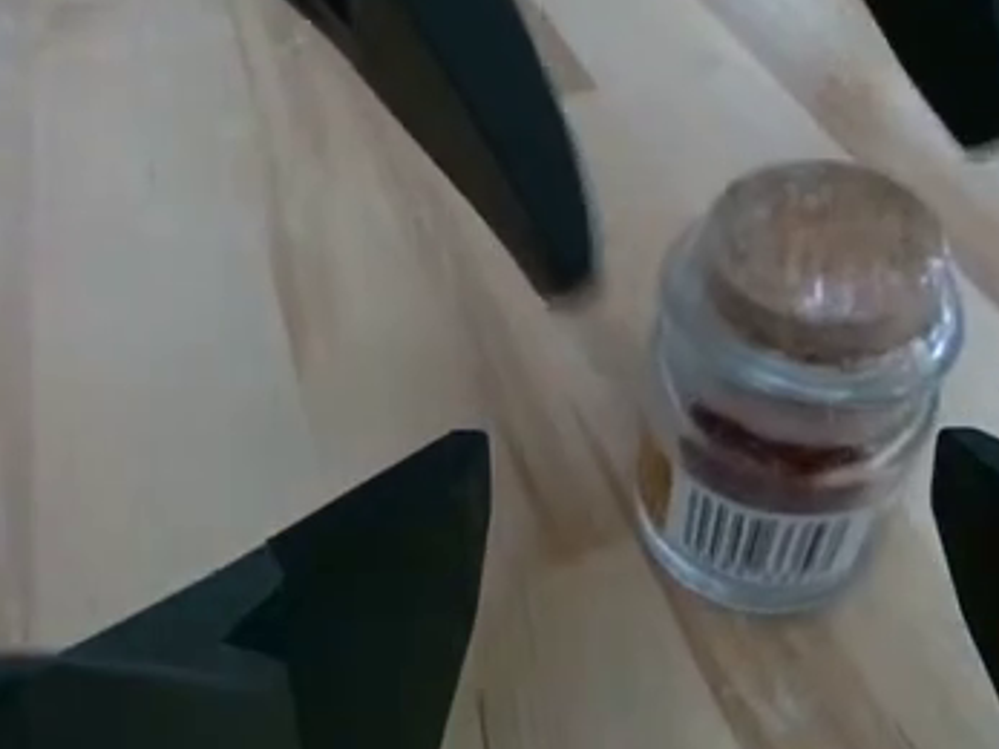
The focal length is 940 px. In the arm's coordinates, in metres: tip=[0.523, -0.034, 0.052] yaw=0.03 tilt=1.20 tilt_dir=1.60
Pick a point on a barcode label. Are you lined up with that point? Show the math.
Barcode label: at (764, 548)
Spot straight below the gripper: (711, 660)
Error right in the picture ≈ 0.007 m
Error up in the picture ≈ 0.005 m
Picture right, in the arm's axes = (cos(yaw), sin(yaw)) = (cos(0.03), sin(0.03)) = (1.000, 0.030)
Picture up, in the arm's axes = (-sin(yaw), cos(yaw)) = (-0.030, 1.000)
Move = error right × picture right + error up × picture up = 0.007 × (1.000, 0.030) + 0.005 × (-0.030, 1.000) = (0.007, 0.005) m
Target = tip + move = (0.523, -0.034) + (0.007, 0.005) = (0.530, -0.029) m
Distance to move = √(0.007² + 0.005²) = 0.009 m
Lined up (within 0.02 m)? 0.009 < 0.02, so yes
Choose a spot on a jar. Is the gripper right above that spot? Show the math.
Jar: at (810, 298)
Spot straight below the gripper: (711, 660)
Error right in the picture ≈ 0.009 m
Error up in the picture ≈ 0.012 m
Picture right, in the arm's axes = (cos(yaw), sin(yaw)) = (cos(0.03), sin(0.03)) = (1.000, 0.030)
Picture up, in the arm's axes = (-sin(yaw), cos(yaw)) = (-0.030, 1.000)
Move = error right × picture right + error up × picture up = 0.009 × (1.000, 0.030) + 0.012 × (-0.030, 1.000) = (0.009, 0.012) m
Target = tip + move = (0.523, -0.034) + (0.009, 0.012) = (0.532, -0.022) m
Distance to move = √(0.009² + 0.012²) = 0.015 m
Lined up (within 0.02 m)? 0.015 < 0.02, so yes
